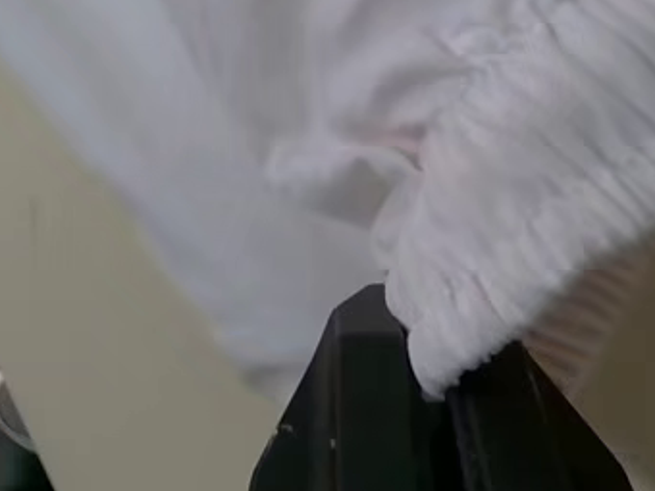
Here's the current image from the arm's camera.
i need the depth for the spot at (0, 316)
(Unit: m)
It's roughly 0.229 metres from the lens.
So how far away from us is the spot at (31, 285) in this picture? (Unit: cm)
I'd say 22.3 centimetres.
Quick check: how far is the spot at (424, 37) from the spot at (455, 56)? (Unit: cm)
It comes to 0.5 centimetres.
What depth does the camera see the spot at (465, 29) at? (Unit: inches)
The spot at (465, 29) sits about 3.1 inches away.
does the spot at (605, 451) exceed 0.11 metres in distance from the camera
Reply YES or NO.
NO
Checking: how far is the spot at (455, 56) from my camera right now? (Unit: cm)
Roughly 7.8 centimetres.
